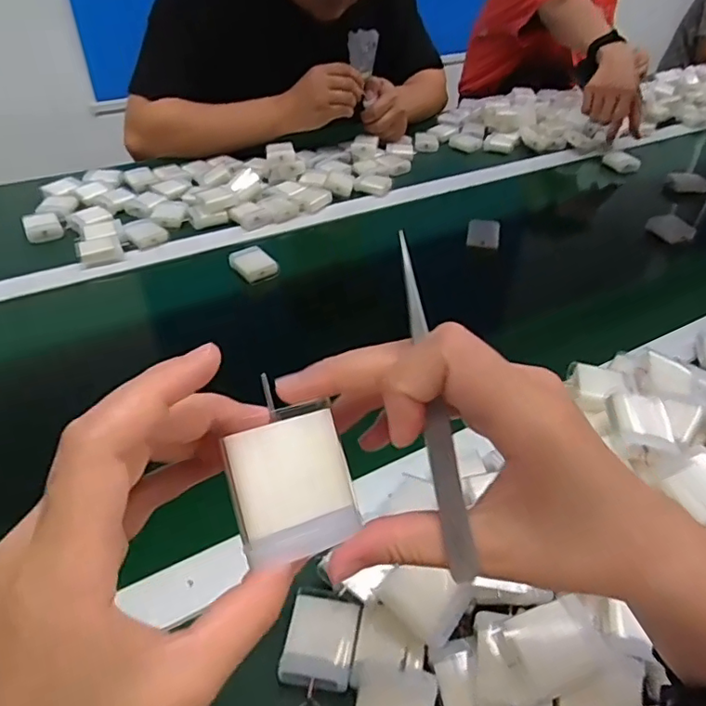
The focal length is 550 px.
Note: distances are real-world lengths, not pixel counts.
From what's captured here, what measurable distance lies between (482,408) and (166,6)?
40.48 inches

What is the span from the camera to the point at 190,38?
964 millimetres

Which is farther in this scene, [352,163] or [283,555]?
[352,163]

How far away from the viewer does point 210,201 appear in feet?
2.48

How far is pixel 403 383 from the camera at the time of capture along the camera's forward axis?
172 mm

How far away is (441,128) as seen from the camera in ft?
3.42

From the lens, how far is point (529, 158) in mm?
986

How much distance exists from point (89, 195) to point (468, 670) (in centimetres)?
76.1

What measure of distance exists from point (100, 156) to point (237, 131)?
732 mm

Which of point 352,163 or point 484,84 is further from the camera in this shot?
point 484,84

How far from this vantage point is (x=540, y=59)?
50.65 inches

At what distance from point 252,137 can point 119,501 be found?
0.92m

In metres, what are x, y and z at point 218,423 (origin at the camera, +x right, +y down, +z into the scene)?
(-0.045, 0.024, 0.186)

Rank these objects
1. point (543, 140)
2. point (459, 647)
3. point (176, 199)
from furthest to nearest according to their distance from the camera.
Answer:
1. point (543, 140)
2. point (176, 199)
3. point (459, 647)

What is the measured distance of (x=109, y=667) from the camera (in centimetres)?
14.8

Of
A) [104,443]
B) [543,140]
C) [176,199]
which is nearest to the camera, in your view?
[104,443]

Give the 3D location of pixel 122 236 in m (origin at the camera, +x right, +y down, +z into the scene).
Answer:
(-0.294, -0.149, 0.701)

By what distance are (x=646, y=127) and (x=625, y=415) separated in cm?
89.2

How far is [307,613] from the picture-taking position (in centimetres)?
34.5

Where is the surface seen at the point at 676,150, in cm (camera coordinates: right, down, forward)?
(65.1, -40.8, 110.5)

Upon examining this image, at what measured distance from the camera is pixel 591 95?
3.094 feet

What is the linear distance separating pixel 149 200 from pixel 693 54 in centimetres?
190.3
